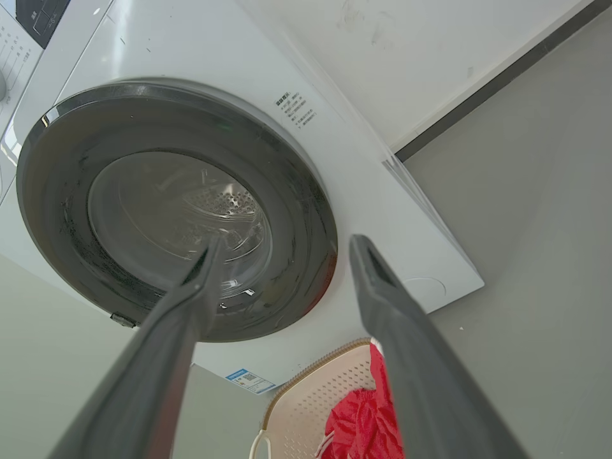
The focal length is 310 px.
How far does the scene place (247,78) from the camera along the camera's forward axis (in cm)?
37.4

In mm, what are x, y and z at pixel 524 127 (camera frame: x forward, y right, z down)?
(811, 544, -254)

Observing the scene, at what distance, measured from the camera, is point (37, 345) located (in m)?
0.981

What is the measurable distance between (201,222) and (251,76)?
28.5 cm

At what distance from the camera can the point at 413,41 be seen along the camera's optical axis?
881 mm

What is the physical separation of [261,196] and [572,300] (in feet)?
1.700

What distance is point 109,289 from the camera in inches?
21.76

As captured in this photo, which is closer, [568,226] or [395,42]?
[568,226]

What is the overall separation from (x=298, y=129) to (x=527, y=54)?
2.882ft

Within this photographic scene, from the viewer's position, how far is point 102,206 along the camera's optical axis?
50.1 centimetres

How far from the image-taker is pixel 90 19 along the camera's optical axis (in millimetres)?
335

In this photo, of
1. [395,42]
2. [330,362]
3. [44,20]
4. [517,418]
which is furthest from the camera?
[395,42]

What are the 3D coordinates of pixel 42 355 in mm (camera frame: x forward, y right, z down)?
(1002, -915, 439)

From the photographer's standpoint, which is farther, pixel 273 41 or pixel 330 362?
pixel 330 362

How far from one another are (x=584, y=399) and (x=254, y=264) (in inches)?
20.38

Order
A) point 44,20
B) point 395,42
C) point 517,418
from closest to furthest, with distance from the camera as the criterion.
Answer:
1. point 44,20
2. point 517,418
3. point 395,42

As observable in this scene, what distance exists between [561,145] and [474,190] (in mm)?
192

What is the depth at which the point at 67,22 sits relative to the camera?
1.106 feet

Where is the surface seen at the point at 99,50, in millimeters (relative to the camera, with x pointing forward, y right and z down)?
(352, -249, -217)

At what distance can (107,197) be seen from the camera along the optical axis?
0.494 m

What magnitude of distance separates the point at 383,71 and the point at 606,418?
0.888 m

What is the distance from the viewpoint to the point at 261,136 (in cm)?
36.1
